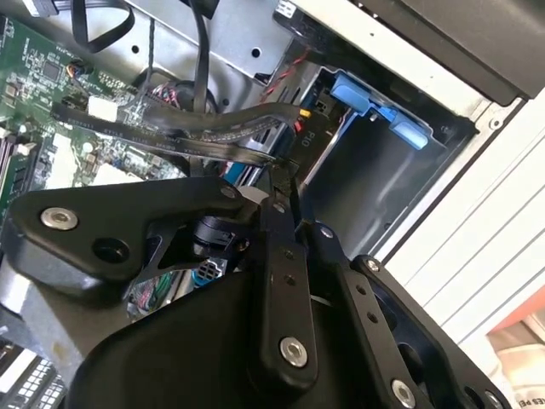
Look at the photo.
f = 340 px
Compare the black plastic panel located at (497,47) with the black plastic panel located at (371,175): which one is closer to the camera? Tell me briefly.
The black plastic panel located at (497,47) is closer to the camera.

